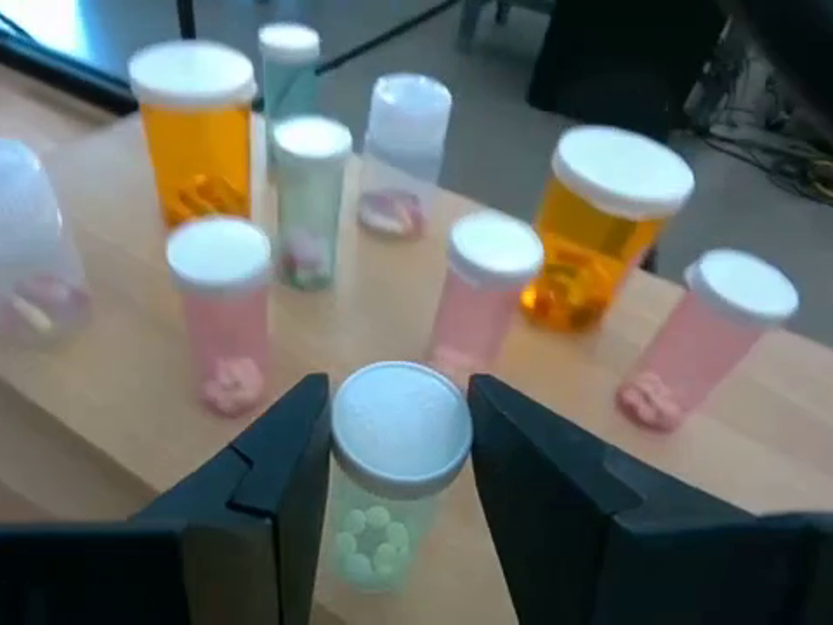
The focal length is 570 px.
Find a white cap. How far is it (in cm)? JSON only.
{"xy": [618, 167], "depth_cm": 18.6}
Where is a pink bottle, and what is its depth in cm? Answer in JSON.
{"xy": [738, 302], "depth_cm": 15.2}
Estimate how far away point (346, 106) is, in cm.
230.0
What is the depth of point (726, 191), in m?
2.179
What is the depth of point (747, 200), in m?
2.152
